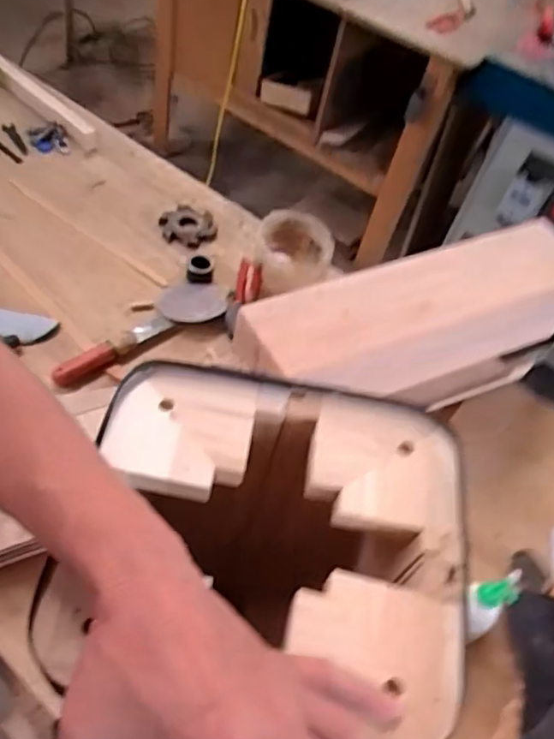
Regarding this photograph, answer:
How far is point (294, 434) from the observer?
0.46 metres

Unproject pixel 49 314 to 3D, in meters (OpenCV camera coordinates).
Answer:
(-0.354, -0.083, 0.912)

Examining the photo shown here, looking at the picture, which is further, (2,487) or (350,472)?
(350,472)

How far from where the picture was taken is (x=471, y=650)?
0.74m

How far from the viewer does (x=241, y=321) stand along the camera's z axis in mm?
742

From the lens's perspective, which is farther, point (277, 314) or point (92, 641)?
point (277, 314)

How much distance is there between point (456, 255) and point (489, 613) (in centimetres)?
45.5

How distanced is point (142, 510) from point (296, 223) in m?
0.73

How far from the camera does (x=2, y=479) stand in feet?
1.01

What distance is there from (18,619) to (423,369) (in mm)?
598

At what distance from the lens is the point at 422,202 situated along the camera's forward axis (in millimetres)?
2279

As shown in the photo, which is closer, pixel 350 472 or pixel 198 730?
pixel 198 730

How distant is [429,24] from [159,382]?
1720 mm

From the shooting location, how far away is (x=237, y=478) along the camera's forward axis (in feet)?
1.30

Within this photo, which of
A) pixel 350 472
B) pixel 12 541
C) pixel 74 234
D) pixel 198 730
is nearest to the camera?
pixel 198 730

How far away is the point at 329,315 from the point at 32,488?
54.1cm

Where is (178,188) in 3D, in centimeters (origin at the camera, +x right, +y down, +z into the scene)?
(-19.3, -33.1, 118.4)

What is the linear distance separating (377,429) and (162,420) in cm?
15.0

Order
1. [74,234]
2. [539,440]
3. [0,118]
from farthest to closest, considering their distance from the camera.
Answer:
1. [0,118]
2. [74,234]
3. [539,440]

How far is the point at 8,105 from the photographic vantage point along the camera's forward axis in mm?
1191

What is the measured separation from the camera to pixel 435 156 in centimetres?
206.2

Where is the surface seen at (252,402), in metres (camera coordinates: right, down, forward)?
(-0.019, 0.025, 0.427)

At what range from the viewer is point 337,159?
2138mm
